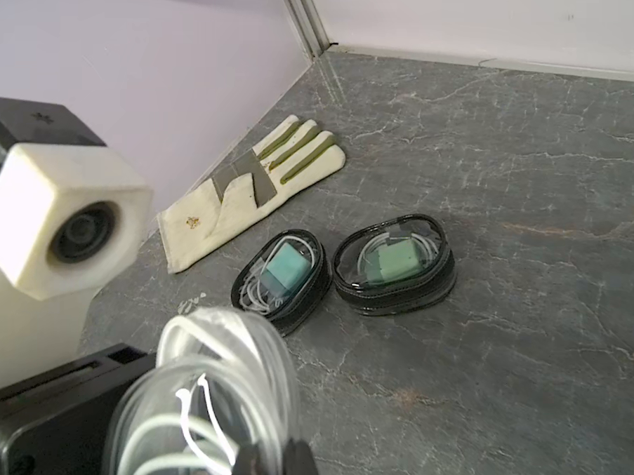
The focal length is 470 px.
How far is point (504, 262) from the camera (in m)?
0.398
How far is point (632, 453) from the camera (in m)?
0.284
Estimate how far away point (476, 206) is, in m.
0.448
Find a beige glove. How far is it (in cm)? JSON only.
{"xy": [296, 155], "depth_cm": 60.3}
